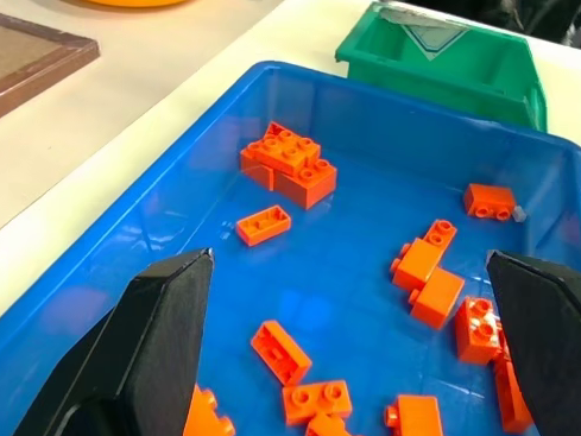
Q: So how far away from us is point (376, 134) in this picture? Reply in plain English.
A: Relative to the camera, point (376, 134) sits at a depth of 34.6 centimetres.
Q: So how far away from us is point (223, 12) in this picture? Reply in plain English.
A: Relative to the camera, point (223, 12) sits at a depth of 56.6 centimetres.
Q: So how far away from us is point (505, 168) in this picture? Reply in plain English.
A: Relative to the camera, point (505, 168) sits at a depth of 32.6 centimetres.
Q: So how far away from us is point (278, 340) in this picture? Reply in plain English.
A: Relative to the camera, point (278, 340) sits at a depth of 22.7 centimetres.
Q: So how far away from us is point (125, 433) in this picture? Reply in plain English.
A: Relative to the camera, point (125, 433) sits at a depth of 6.2 centimetres.
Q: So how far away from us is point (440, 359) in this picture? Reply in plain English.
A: Relative to the camera, point (440, 359) sits at a depth of 23.9 centimetres.
